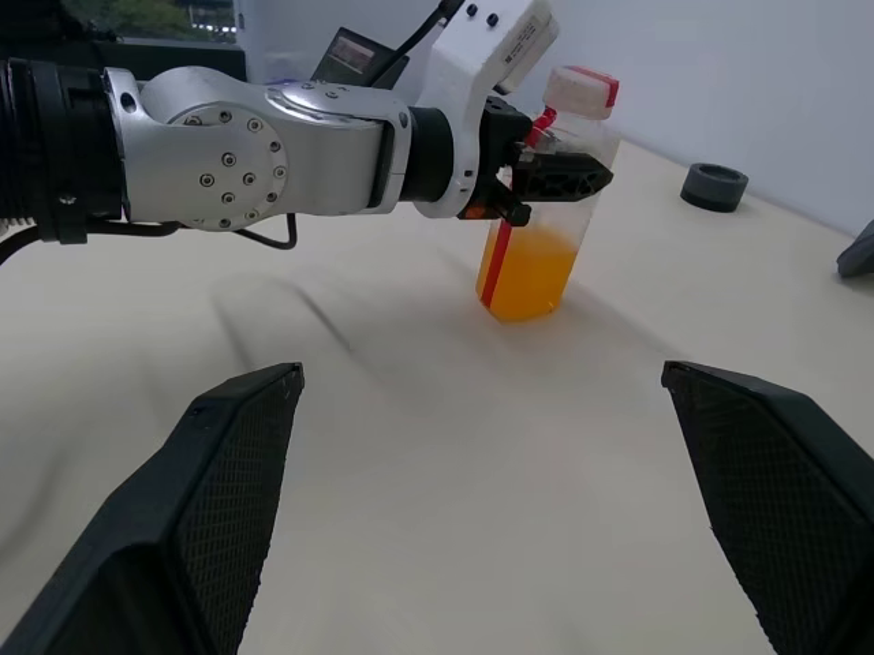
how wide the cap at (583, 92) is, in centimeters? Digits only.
2.4
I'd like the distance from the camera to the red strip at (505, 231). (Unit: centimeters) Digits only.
32.8
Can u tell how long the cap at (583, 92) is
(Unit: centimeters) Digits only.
3.7
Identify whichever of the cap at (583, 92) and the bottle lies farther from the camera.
bottle
